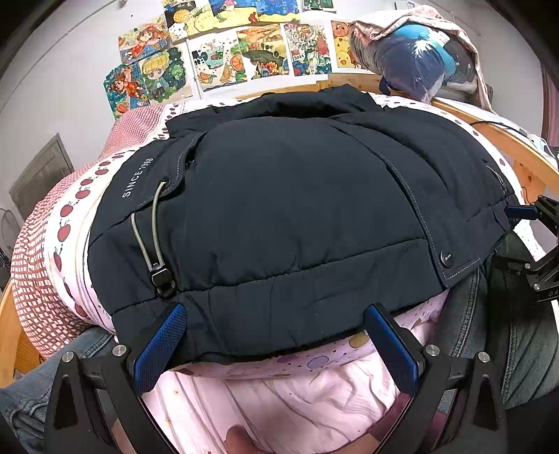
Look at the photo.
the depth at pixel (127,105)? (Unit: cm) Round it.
82cm
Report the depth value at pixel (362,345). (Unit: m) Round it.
0.16m
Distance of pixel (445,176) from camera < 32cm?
yes
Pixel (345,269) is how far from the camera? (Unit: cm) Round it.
11cm
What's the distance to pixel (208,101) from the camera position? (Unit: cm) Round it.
60cm
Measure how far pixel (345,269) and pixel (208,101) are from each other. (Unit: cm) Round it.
75cm
